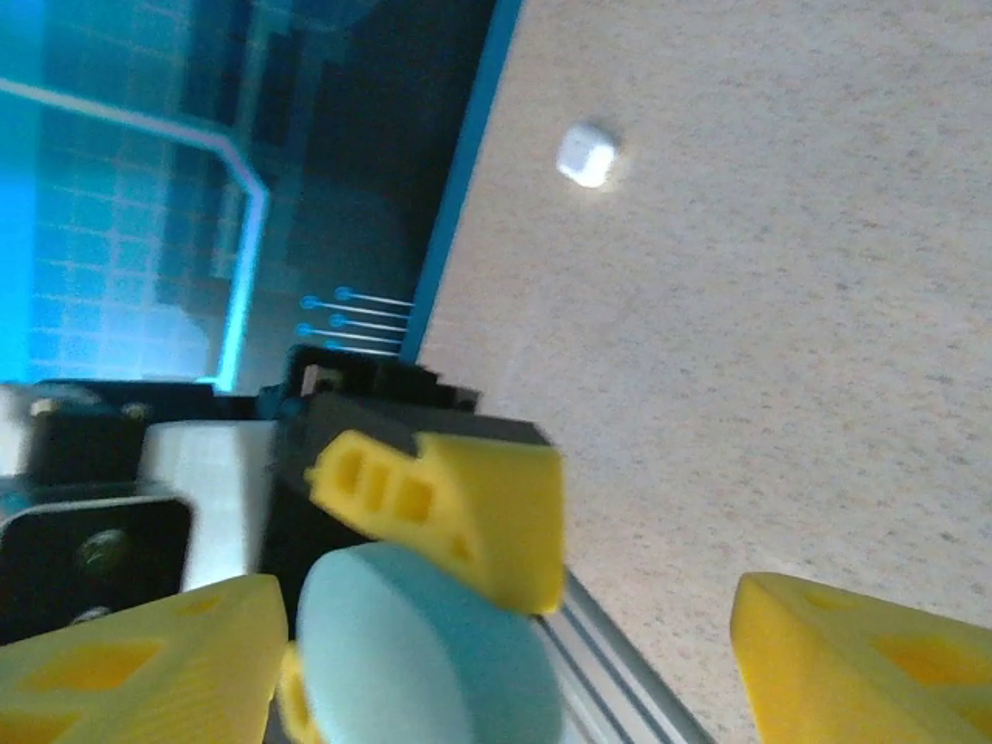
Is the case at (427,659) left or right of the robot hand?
Left, as far as I can tell.

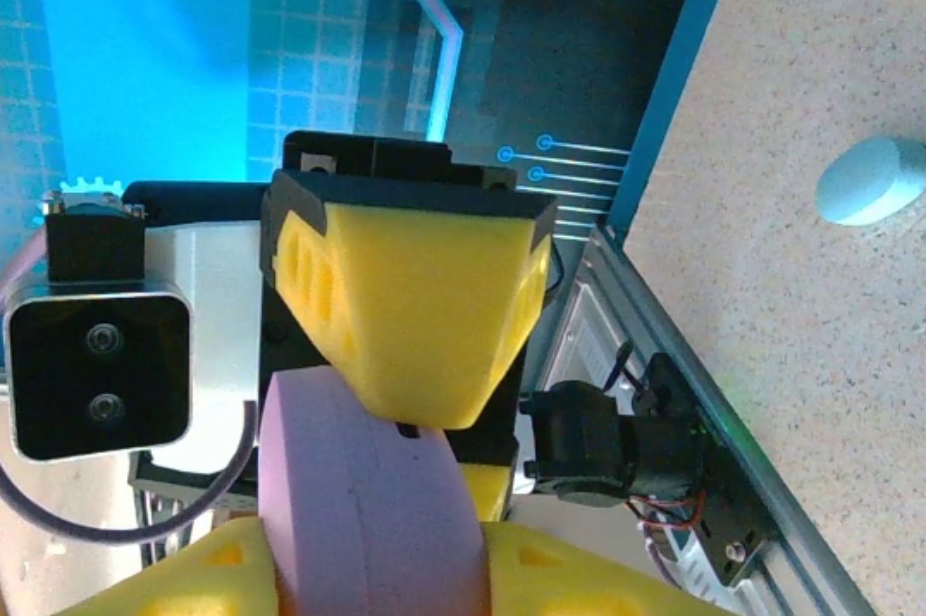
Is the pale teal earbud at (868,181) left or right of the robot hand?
Right, as far as I can tell.

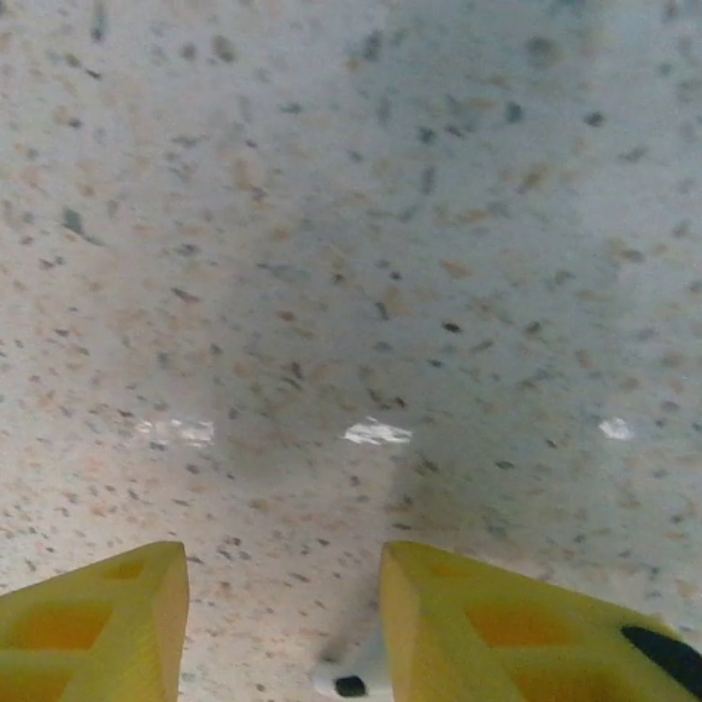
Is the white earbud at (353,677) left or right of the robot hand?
Right, as far as I can tell.

